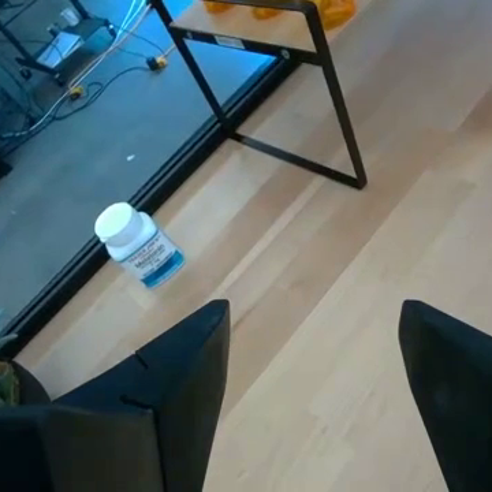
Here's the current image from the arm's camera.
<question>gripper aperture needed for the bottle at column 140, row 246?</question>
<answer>Just about 1.9 inches.</answer>
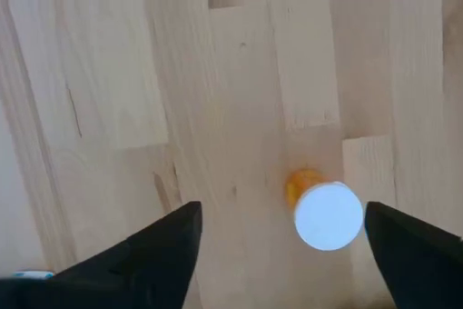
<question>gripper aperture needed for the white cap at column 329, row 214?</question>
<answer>Just about 1.7 inches.</answer>
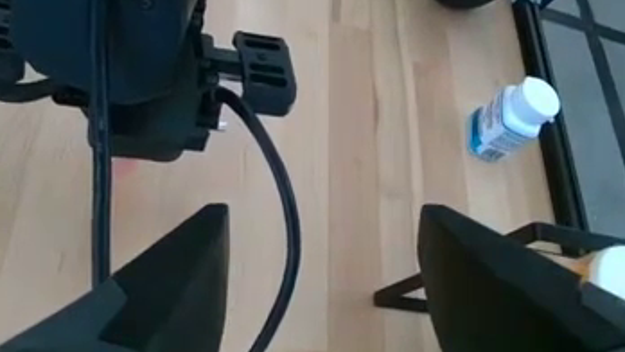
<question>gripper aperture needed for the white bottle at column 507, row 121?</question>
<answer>Just about 1.9 inches.</answer>
